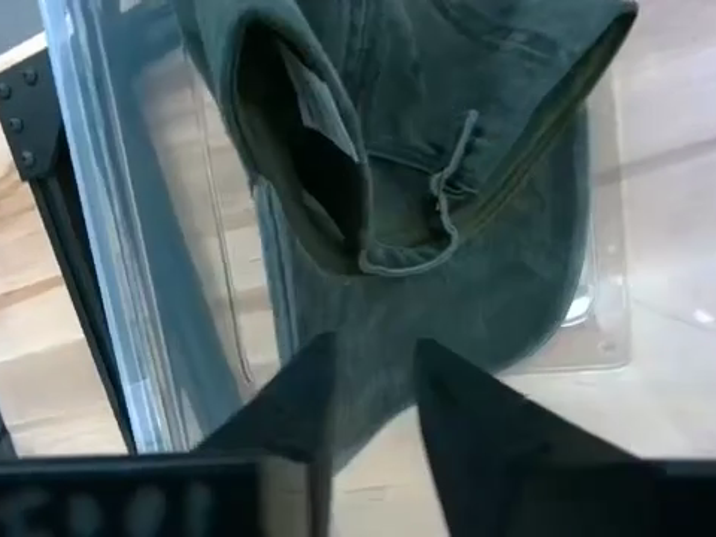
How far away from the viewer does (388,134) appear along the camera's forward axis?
227 millimetres

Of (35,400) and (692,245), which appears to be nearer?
(692,245)

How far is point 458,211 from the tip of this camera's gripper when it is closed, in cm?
12.6

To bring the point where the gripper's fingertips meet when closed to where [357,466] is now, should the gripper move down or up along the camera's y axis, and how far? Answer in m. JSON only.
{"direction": "down", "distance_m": 0.096}

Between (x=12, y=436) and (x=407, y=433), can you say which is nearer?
(x=407, y=433)

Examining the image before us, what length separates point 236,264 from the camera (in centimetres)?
28.0

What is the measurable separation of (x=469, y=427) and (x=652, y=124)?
0.22m

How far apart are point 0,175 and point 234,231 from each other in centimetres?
16.7

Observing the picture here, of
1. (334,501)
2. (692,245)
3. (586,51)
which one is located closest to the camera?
(586,51)

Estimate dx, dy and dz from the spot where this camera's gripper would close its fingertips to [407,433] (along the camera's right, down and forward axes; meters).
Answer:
(0.023, 0.073, 0.164)

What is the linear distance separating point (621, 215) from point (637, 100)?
0.05 metres

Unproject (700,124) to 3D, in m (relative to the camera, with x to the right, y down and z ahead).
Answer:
(0.158, -0.067, 0.229)

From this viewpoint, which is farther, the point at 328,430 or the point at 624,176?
the point at 624,176

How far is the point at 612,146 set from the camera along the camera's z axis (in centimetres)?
23.7

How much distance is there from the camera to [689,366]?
243 mm

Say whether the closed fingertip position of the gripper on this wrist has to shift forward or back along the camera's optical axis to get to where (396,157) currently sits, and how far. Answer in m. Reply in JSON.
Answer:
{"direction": "forward", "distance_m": 0.117}

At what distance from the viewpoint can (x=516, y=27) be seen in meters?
0.21

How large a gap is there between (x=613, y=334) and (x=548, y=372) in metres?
0.04

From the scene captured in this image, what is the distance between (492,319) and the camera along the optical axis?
0.25 meters

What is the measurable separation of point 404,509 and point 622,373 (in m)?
0.14

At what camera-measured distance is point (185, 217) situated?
281 millimetres

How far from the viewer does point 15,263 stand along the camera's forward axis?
1.013ft

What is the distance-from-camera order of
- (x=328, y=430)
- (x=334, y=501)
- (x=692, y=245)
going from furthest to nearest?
(x=334, y=501) > (x=692, y=245) > (x=328, y=430)

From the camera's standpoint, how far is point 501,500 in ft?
0.21

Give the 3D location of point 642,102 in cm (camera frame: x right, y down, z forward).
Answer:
(13.4, -7.8, 23.2)

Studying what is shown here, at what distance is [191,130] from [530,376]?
0.23 m

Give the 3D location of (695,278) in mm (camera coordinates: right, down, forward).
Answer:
(162, 5, 238)
